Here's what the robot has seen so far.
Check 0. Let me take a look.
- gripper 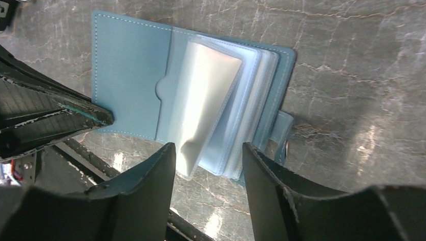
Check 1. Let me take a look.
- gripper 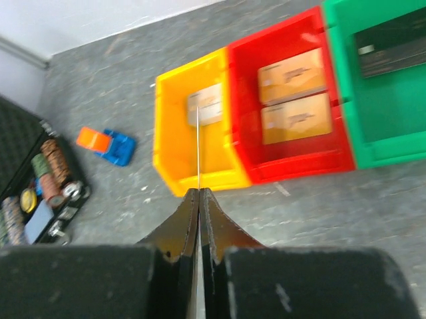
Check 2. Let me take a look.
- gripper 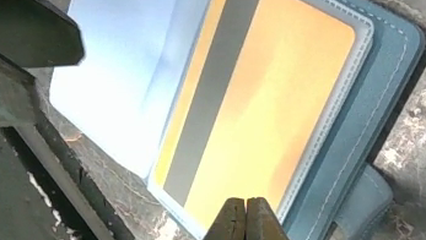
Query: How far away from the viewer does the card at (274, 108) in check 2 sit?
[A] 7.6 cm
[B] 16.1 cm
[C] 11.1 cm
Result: B
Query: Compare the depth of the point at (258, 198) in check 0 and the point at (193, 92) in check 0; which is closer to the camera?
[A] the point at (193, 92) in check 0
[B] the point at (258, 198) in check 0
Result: B
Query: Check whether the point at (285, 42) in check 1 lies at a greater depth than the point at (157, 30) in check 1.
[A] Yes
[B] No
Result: B
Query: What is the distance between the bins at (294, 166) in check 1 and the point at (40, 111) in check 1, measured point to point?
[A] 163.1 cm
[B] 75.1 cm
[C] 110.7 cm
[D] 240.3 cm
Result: B
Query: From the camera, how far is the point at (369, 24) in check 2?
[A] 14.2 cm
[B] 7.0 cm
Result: A
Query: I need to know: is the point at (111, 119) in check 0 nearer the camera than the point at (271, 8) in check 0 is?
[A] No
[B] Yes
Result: A
